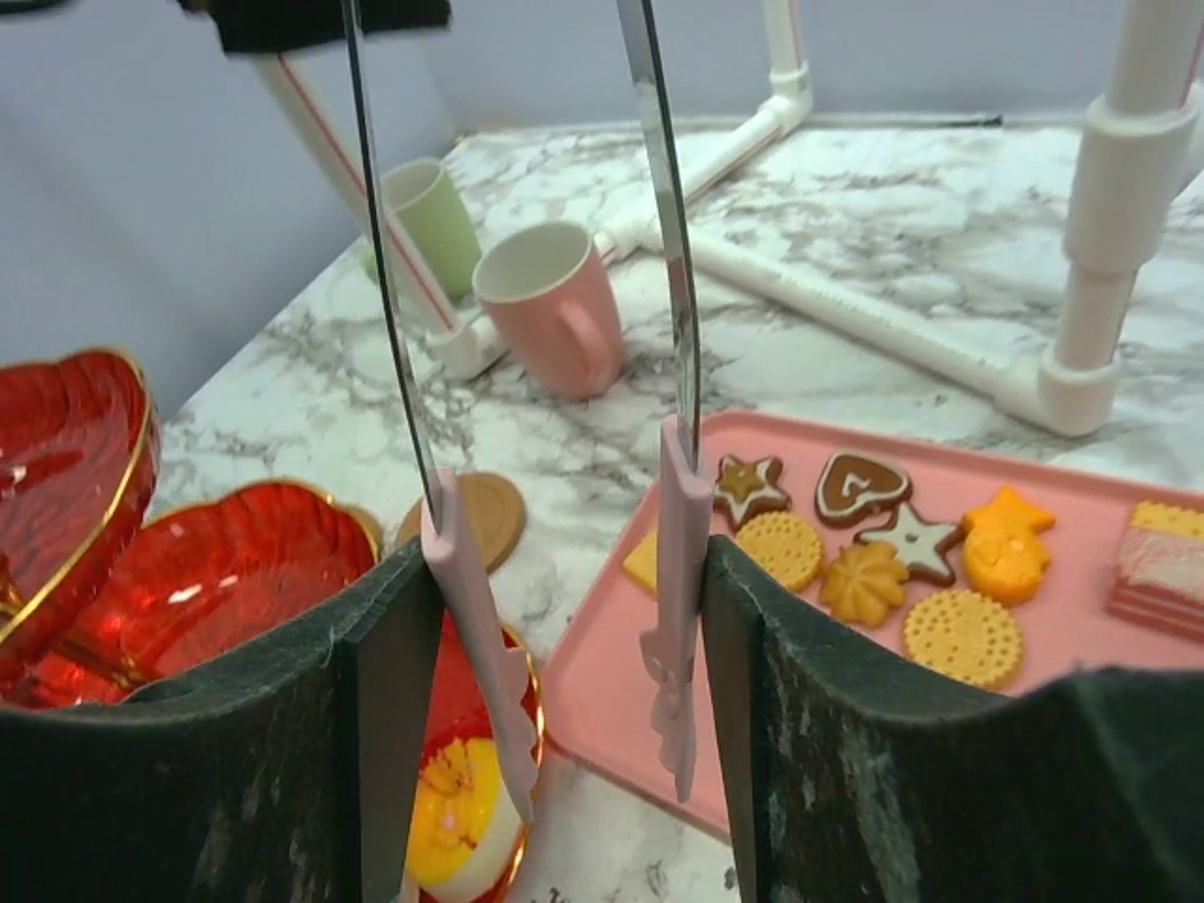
Would the gripper, opening to 12 centimeters, be too small for the pink mug?
a: No b: Yes
a: No
For the pink mug to reach the pink tray @ column 595, row 681, which vertical direction in the image does it need to move?
a: down b: up
a: down
